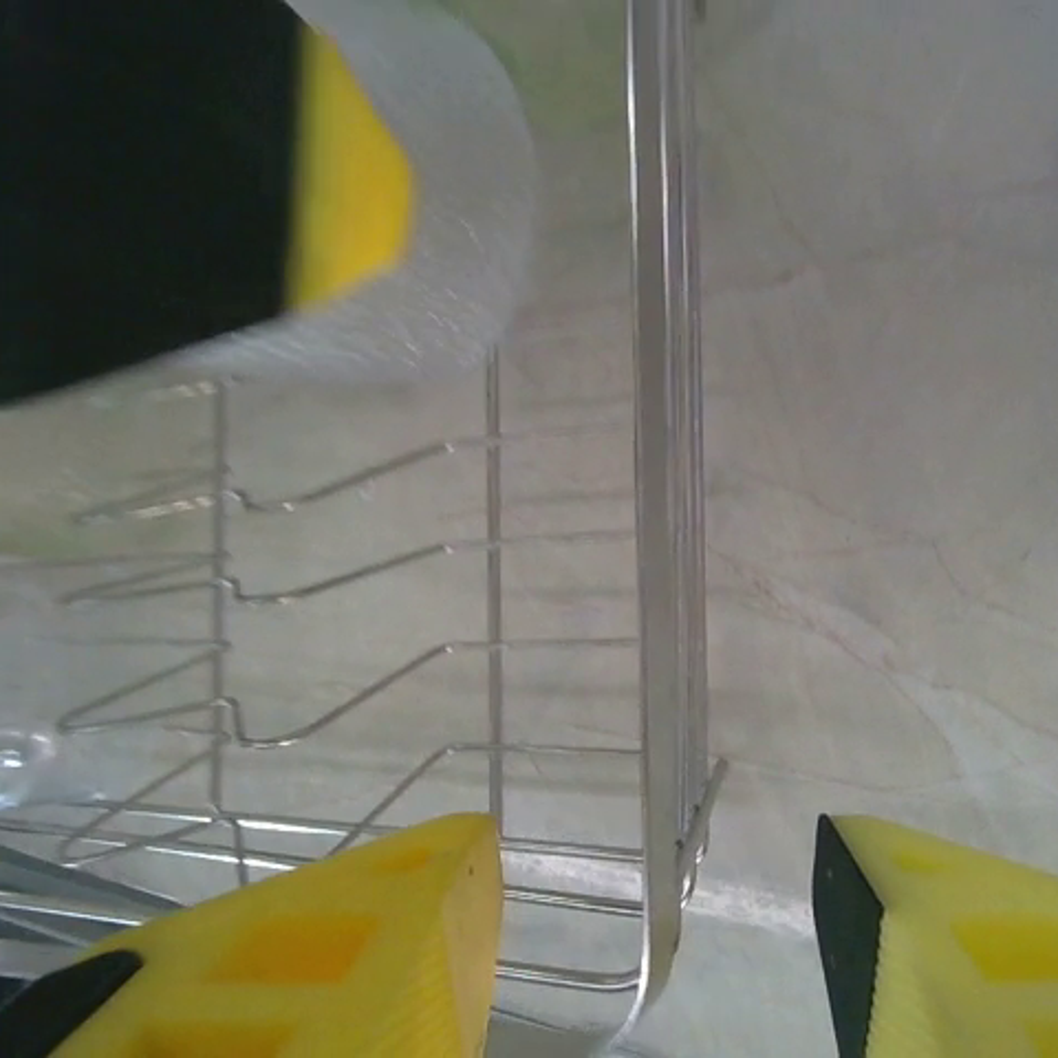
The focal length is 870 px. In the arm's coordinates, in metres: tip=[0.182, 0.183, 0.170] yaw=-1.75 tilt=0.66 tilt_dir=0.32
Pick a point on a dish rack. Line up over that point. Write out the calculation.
Dish rack: at (137, 825)
Going straight down, the gripper lands at: (855, 712)
Offset right in the image: about -0.279 m
Offset up in the image: about -0.052 m
Image right, in the arm's axes = (cos(yaw), sin(yaw)) = (cos(-1.75), sin(-1.75)) = (-0.178, -0.984)
Image up, in the arm's axes = (-sin(yaw), cos(yaw)) = (0.984, -0.178)
Move = offset right * image right + offset up * image up = -0.279 * (-0.178, -0.984) + (-0.052) * (0.984, -0.178) = (-0.002, 0.284) m
Goal = tip + move = (0.182, 0.183) + (-0.002, 0.284) = (0.180, 0.467) m
Distance to move = sqrt((-0.002)^2 + 0.284^2) = 0.284 m
Lined up before moving (within 0.02 m)? 0.284 >= 0.02, so no
